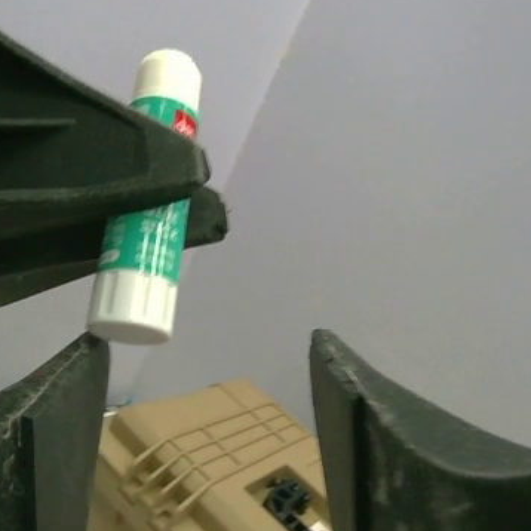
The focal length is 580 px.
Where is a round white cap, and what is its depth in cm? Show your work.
Pixel: (169, 74)
Endpoints: (139, 71), (200, 82)
Span in the image = sqrt((200 - 139)^2 + (82 - 71)^2) = 62 px
True span: about 1.6 cm
Depth = focal length * true span / span in the image = 580 * 1.6 / 62 = 15.0 cm
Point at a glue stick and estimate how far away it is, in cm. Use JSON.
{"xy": [132, 304], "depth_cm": 12.5}
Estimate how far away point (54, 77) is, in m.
0.140
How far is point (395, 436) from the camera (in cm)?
7.9
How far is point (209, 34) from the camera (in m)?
0.704
